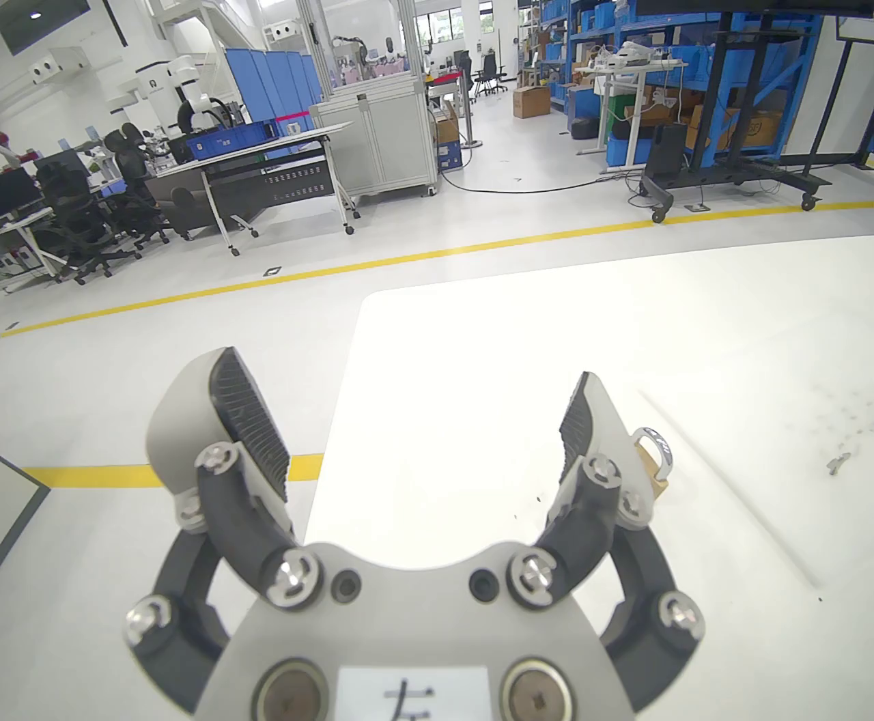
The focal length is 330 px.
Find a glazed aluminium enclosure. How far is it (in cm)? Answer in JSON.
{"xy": [372, 136], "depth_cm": 265.6}
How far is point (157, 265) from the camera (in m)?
2.88
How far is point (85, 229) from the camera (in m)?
2.96
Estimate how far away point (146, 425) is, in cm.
141.8
